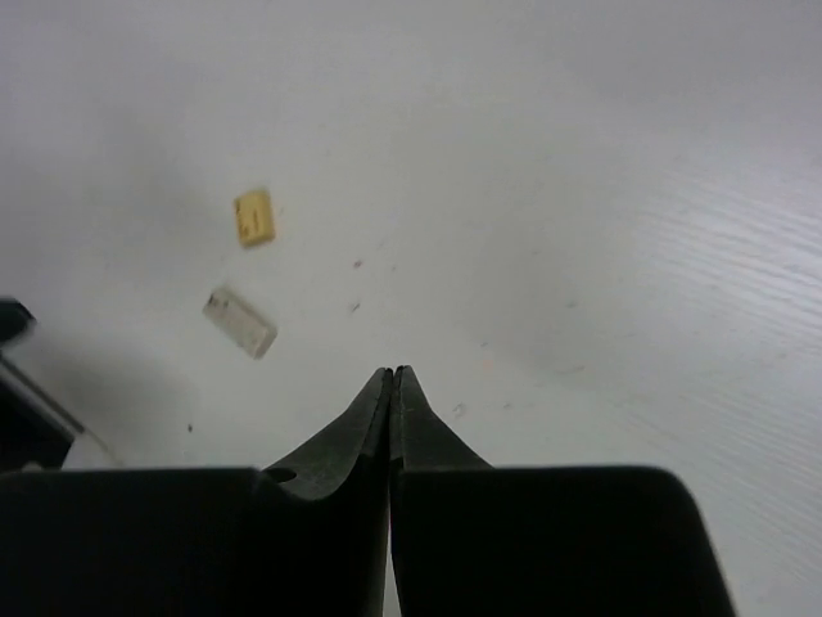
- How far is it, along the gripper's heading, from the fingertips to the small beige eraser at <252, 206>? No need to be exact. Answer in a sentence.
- In the pointing direction, the distance still to close between the jaws and the small beige eraser at <252, 206> is 19 cm.
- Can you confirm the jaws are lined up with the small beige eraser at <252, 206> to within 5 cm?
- no
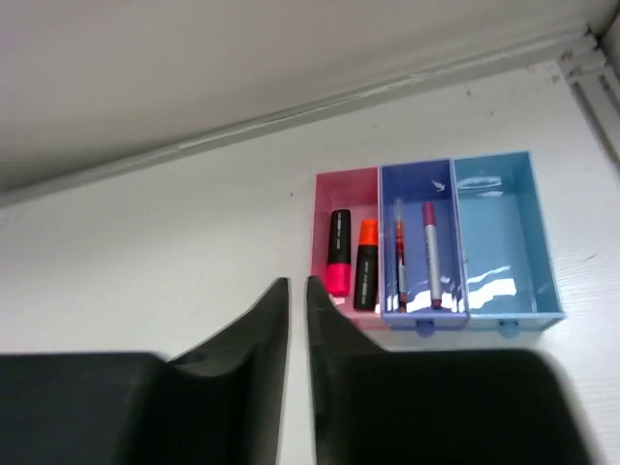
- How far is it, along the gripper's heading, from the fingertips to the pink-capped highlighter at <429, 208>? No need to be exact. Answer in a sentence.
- In the pointing direction, the distance still to close between the jaws and the pink-capped highlighter at <429, 208> is 22 cm.
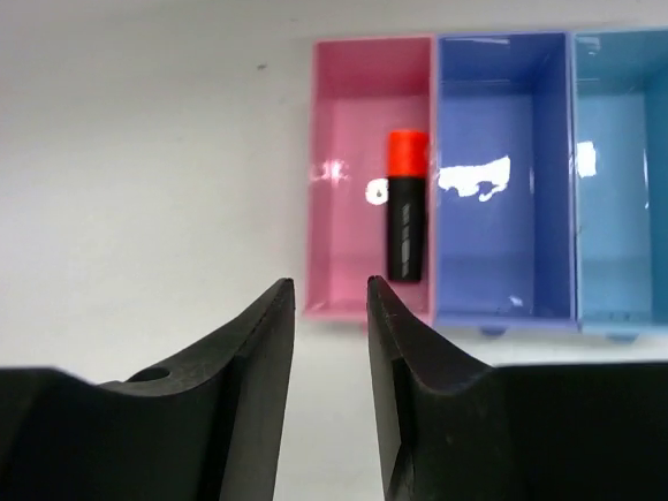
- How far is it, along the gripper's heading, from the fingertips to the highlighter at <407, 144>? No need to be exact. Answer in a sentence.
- In the pointing direction, the distance still to close between the jaws and the highlighter at <407, 144> is 16 cm.
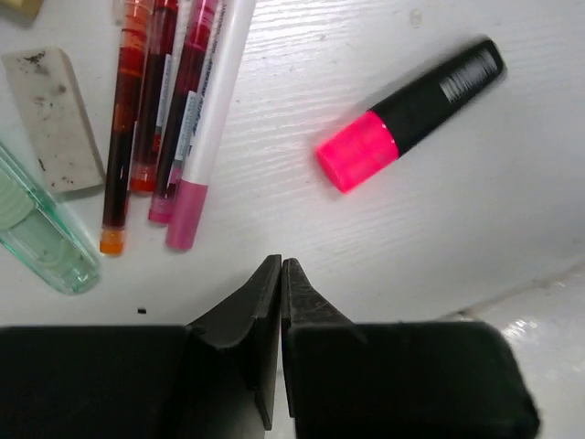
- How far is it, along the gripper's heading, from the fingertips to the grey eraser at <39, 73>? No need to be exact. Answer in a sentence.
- In the pointing direction, the distance still to close between the jaws and the grey eraser at <39, 73> is 5 cm.
